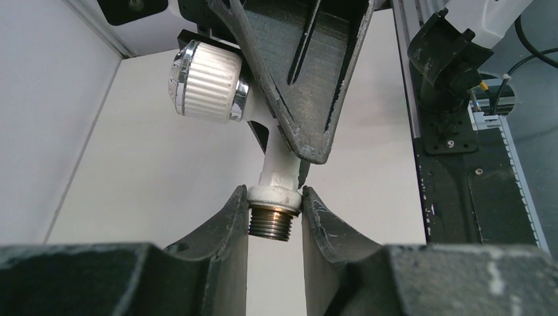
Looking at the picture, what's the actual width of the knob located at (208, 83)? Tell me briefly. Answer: Just about 36 millimeters.
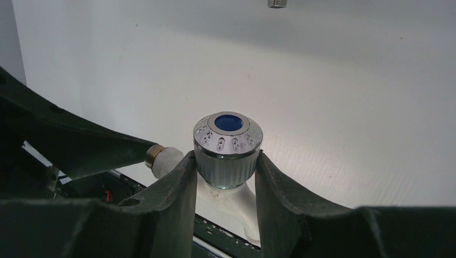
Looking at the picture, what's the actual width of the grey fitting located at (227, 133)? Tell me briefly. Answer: Just about 33 millimeters.
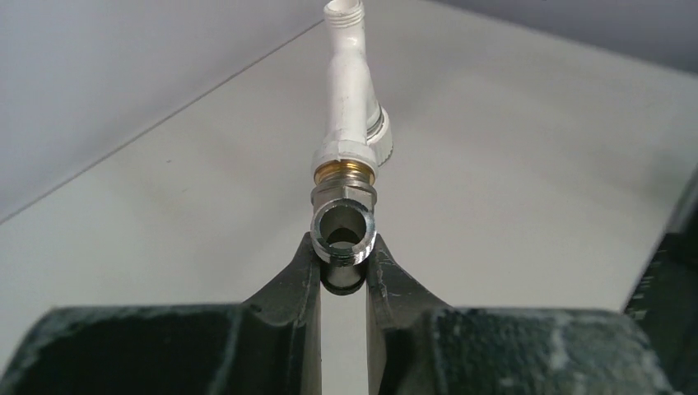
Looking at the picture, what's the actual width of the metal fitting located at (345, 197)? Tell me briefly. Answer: Just about 20 millimeters.
